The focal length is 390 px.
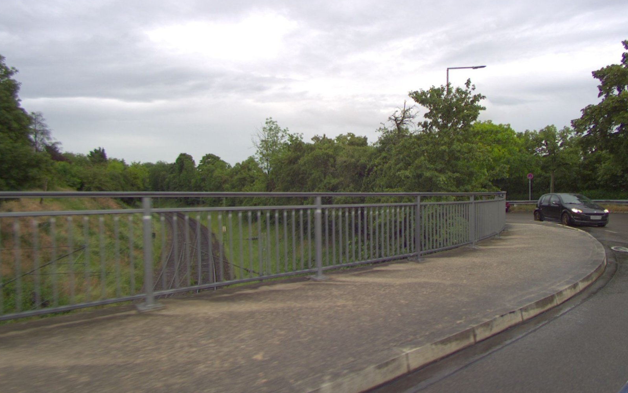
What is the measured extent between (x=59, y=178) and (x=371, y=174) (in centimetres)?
5813

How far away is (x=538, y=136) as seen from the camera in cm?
3056

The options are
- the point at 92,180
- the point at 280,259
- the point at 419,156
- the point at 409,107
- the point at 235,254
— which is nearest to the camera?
the point at 419,156

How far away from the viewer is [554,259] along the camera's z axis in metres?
7.19

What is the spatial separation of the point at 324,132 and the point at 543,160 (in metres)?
21.0

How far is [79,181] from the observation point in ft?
212

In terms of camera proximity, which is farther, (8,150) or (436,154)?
(8,150)

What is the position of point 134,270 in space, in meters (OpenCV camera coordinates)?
(-18.19, 7.20, 40.35)

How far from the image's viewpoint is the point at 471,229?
335 inches

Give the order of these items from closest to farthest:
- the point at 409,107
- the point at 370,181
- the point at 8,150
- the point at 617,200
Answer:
the point at 409,107, the point at 370,181, the point at 617,200, the point at 8,150

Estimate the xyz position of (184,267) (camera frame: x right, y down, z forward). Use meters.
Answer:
(-14.95, 7.86, 45.77)

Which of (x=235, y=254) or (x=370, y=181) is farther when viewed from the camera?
(x=235, y=254)

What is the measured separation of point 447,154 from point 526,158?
22.1m

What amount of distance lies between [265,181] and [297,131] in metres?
7.62

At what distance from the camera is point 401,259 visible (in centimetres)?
1646

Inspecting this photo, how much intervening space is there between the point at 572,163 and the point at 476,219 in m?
27.2

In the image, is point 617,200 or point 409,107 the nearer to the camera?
point 409,107

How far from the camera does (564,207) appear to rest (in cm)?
1671

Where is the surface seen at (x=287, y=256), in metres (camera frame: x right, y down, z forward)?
(-2.39, 5.27, 35.74)

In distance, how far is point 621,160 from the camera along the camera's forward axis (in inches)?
1011

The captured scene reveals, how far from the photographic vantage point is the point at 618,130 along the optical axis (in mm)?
25170

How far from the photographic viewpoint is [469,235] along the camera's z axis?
8.40 meters

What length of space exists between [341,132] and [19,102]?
150 feet
